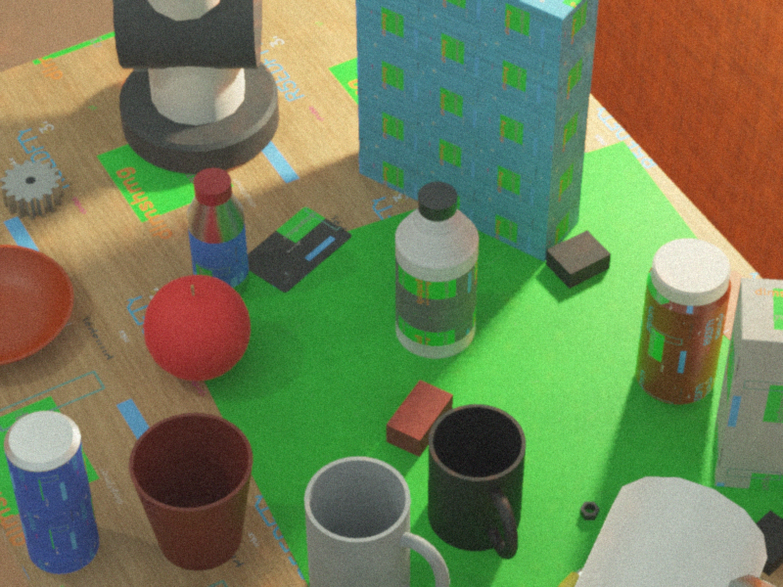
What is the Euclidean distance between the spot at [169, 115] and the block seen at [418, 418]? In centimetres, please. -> 39 cm
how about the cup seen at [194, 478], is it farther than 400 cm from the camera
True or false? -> false
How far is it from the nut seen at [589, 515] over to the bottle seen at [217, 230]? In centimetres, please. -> 37 cm
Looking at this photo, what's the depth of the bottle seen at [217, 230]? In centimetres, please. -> 166 cm
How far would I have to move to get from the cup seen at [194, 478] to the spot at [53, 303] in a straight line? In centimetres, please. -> 23 cm
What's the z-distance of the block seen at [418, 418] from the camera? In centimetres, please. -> 161 cm
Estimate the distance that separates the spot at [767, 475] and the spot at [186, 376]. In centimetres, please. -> 45 cm
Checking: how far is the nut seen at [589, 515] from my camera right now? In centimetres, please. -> 156 cm
